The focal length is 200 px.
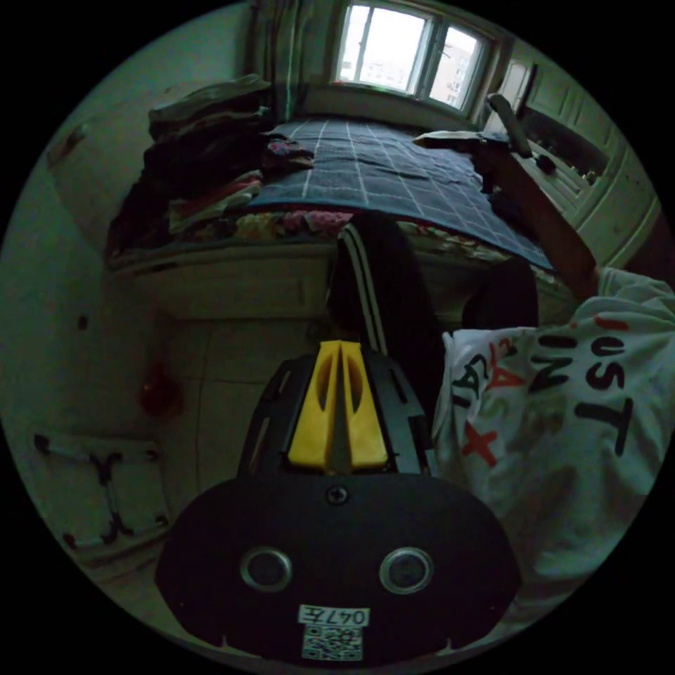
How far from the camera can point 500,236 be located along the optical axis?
2.282ft

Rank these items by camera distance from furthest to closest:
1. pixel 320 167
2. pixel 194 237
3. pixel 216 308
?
pixel 216 308 → pixel 320 167 → pixel 194 237

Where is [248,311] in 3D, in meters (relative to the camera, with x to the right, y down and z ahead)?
(-0.475, -0.172, 0.961)

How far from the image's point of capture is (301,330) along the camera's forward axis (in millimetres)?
1054

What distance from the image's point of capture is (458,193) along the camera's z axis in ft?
2.60

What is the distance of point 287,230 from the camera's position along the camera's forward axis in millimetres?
539

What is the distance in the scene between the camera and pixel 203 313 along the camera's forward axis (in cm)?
95.1

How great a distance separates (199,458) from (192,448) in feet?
0.21

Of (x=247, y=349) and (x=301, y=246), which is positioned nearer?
(x=301, y=246)

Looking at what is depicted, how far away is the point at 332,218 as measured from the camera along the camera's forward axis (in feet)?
1.80

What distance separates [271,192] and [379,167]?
597mm

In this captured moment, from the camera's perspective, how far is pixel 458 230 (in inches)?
24.61

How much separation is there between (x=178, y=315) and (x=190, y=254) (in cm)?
58.6

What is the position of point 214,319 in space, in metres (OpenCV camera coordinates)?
(-0.725, -0.143, 1.013)

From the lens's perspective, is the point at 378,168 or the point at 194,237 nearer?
the point at 194,237

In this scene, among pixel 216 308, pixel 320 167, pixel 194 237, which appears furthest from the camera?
pixel 216 308

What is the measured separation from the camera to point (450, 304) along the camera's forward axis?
0.96 m

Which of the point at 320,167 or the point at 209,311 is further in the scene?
the point at 209,311

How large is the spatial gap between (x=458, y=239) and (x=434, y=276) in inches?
7.39

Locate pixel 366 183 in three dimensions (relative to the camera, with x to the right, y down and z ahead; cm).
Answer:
(11.2, -66.3, 65.5)

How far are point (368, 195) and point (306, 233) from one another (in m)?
0.30

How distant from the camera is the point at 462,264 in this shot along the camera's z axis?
67.0cm

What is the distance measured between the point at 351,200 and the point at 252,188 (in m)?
0.35
